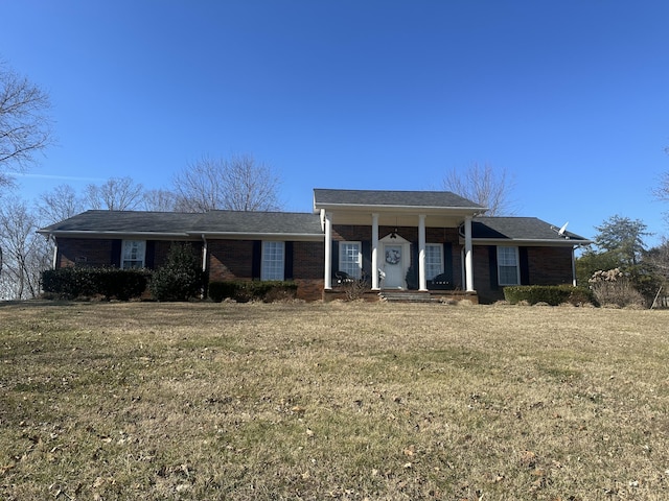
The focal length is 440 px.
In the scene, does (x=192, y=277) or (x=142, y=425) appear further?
(x=192, y=277)

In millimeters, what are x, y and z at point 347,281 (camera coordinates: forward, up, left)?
(17219, -1205, -511)

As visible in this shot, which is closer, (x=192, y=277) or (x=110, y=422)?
(x=110, y=422)

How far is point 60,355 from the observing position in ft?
20.3

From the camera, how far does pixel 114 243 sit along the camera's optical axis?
18.4 meters

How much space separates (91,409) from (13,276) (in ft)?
132

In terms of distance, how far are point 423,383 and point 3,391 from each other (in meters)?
4.52

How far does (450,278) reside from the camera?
1883cm

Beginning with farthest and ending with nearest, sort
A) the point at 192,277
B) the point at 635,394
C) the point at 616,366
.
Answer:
1. the point at 192,277
2. the point at 616,366
3. the point at 635,394

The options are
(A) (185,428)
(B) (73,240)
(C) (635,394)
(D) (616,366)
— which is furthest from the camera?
(B) (73,240)

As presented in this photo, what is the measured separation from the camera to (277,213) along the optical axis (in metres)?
21.6

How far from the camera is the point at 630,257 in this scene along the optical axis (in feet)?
110

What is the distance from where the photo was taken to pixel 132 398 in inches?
178

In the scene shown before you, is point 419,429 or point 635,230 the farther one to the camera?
point 635,230

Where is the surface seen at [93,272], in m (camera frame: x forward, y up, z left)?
(15.90, -0.81, 8.70)

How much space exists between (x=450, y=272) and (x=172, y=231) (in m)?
11.9

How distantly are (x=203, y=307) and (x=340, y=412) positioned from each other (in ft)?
31.5

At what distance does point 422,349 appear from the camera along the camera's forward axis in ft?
23.0

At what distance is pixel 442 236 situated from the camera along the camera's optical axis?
1927 centimetres

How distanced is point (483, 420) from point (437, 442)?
2.34ft

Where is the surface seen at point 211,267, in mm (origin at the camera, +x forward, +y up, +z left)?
(18109, -709, 5049)

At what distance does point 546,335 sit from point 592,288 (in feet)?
37.3

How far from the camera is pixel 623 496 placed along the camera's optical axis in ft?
9.23
